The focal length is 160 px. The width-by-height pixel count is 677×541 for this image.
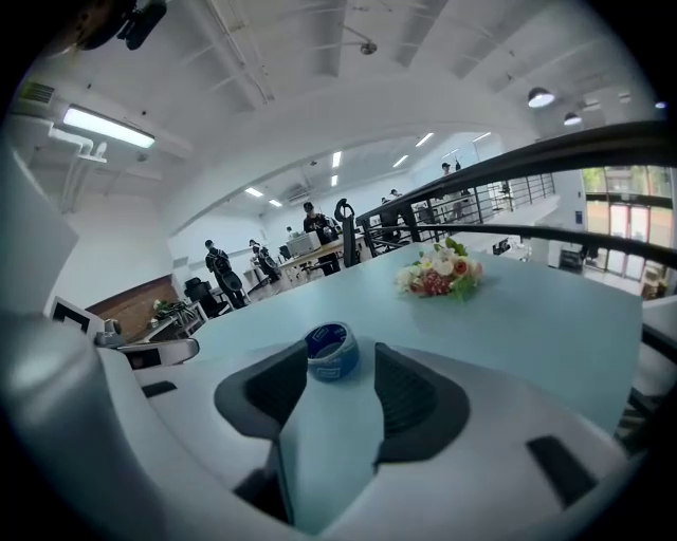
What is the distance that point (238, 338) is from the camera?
43.1 centimetres

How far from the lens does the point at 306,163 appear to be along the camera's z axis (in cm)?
229.7

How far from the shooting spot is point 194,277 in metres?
2.977

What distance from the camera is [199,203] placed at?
7.127 ft

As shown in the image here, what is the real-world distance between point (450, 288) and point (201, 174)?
3.590 m

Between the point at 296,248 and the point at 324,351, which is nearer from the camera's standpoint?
the point at 324,351

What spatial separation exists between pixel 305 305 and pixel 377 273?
0.267 metres

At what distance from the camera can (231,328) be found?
1.752ft

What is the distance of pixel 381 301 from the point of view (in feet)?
1.197

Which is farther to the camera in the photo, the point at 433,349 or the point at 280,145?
the point at 280,145

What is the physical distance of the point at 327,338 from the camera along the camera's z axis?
270mm

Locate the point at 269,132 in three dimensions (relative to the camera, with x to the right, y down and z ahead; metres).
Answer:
(-1.115, -2.152, 1.967)

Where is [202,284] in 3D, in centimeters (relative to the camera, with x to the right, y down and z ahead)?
(-290.7, 35.2, 278.6)

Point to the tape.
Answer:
(332,349)

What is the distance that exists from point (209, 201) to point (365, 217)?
8.533 feet

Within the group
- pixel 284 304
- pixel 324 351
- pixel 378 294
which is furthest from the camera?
pixel 284 304

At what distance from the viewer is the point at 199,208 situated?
2.195 metres

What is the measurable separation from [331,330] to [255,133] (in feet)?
10.280
